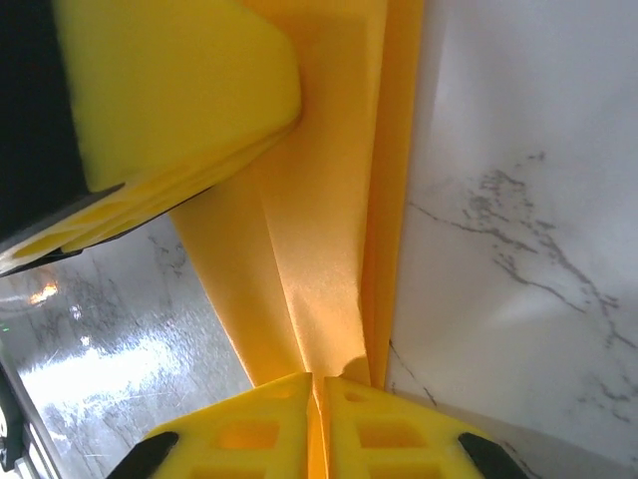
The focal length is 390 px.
Given the point at x=229, y=81 and the point at x=93, y=333, return the one farther from the camera.
The point at x=93, y=333
Depth comparison between the point at x=133, y=386 and the point at x=376, y=124: which is farther?
The point at x=133, y=386
From the camera's viewpoint, is the point at x=121, y=293 closer in than the point at x=401, y=291? Reply YES or NO.
NO
Can you tell how far the point at x=378, y=44 is from the camera? In millimetres, please.
70 mm
